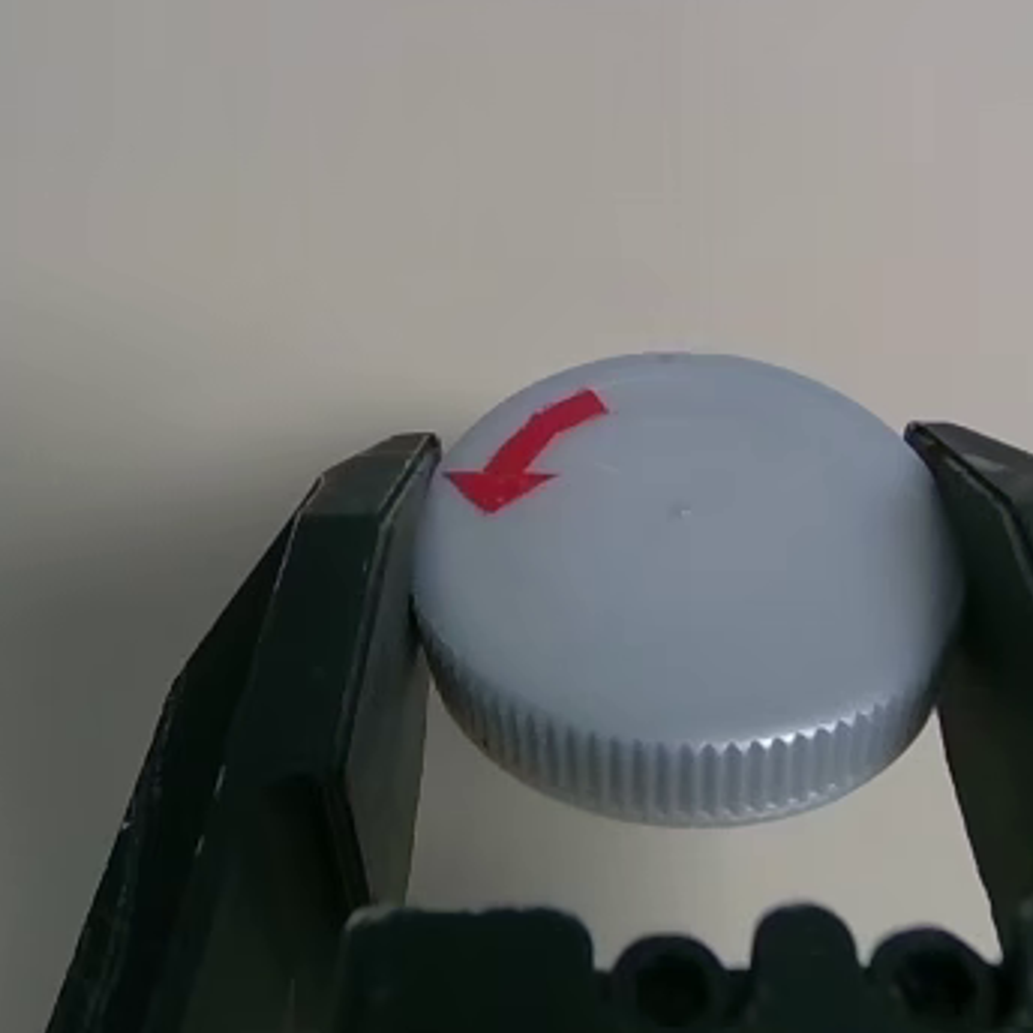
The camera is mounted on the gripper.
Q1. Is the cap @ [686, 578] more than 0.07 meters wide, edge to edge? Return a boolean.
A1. false

